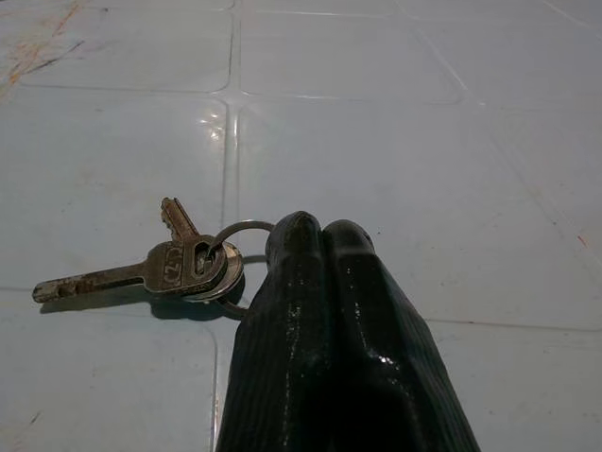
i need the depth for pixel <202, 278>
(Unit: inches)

3.9 inches, roughly.

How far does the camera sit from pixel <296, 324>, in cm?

Close to 6.1 centimeters.

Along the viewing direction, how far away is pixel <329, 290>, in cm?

About 6.9 centimeters from the camera.

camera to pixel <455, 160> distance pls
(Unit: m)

0.147 meters or so.

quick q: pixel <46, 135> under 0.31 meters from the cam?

yes

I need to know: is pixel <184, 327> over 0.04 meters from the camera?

yes

